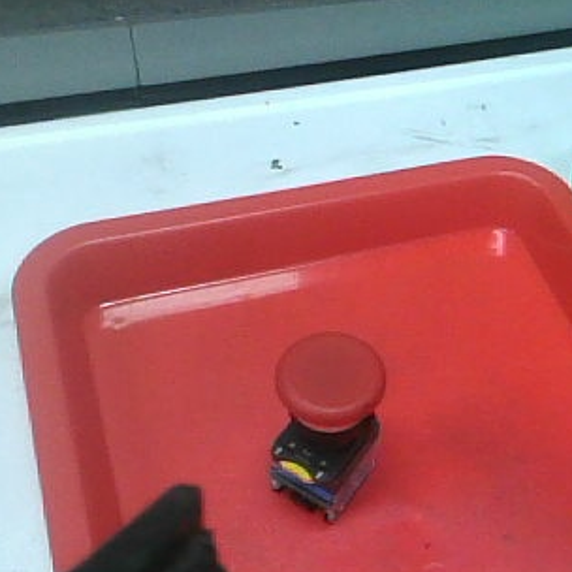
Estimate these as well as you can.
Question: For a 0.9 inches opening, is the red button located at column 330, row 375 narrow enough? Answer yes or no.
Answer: No.

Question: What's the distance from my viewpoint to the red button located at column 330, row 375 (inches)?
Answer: 12.5

